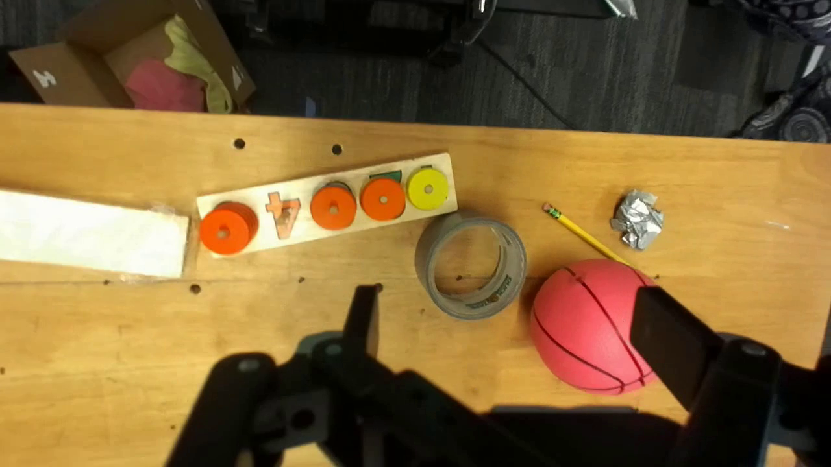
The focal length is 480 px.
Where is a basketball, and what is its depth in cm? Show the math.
Position in the image: (587, 325)
Edges: (591, 259), (594, 393)
Span in pixels = √((594 - 591)² + (393 - 259)²) = 134 px
True span ≈ 11.0 cm
Distance = focal length × true span / span in pixels = 480 × 11.0 / 134 = 39.4 cm
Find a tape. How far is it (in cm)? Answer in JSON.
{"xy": [513, 279], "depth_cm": 41.9}
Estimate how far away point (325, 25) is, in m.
1.212
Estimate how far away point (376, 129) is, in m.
0.412
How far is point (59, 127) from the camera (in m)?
0.369
